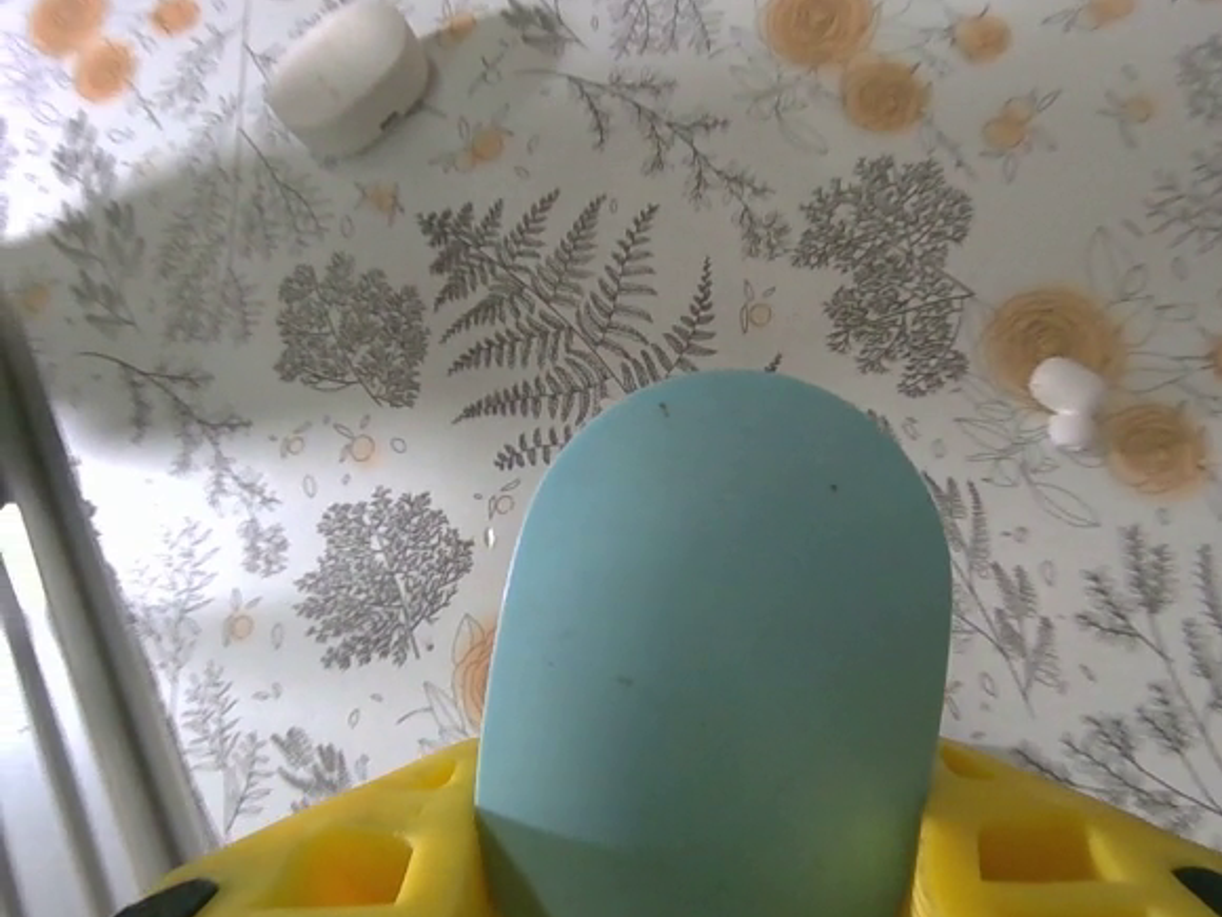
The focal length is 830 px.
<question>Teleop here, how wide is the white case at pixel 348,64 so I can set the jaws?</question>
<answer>Close to 0.06m.</answer>
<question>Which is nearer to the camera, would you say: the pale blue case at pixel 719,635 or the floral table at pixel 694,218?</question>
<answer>the pale blue case</answer>
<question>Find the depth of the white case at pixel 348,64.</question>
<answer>It's 0.30m away.</answer>
